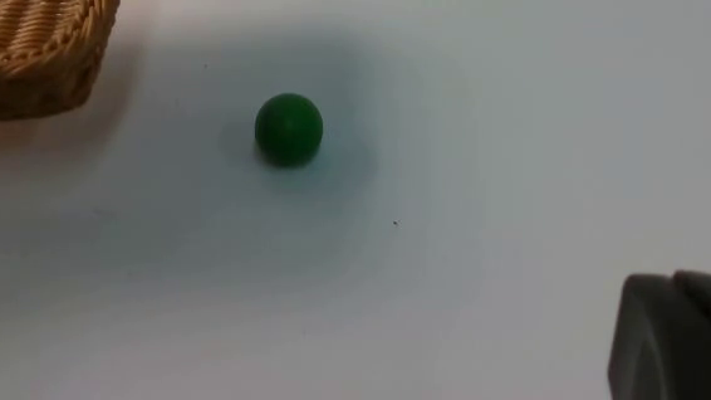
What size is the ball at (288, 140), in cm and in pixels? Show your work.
Physical size: about 4.7 cm
Edges: (288, 93), (288, 167)
Size in the image = 167 - 93 = 74 px
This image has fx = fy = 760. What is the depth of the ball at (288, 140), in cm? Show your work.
Distance = focal length * physical size / size in the image = 760 * 4.7 / 74 = 48.3 cm
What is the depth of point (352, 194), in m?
0.48
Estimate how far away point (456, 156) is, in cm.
50.1
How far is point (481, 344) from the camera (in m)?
0.41
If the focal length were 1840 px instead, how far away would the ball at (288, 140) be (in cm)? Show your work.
Distance = focal length * physical size / size in the image = 1840 * 4.7 / 74 = 116.9 cm
